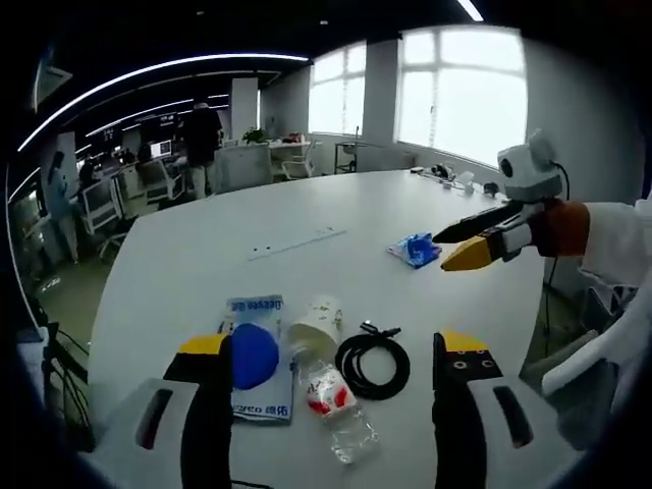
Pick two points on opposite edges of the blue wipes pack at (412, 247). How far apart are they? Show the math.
Actual size ≈ 8.2 cm
Endpoints: (407, 237), (423, 266)
Apparent size = √((423 − 407)² + (266 − 237)²) = 33 px
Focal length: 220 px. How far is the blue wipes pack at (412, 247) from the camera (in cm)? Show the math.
Depth = focal length × actual size / apparent size = 220 × 8.2 / 33 = 54.7 cm
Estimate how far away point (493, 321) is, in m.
0.326
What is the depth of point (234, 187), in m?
1.470
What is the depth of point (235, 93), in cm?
429.7
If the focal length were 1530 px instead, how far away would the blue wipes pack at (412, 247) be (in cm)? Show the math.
Depth = focal length × actual size / apparent size = 1530 × 8.2 / 33 = 380.2 cm
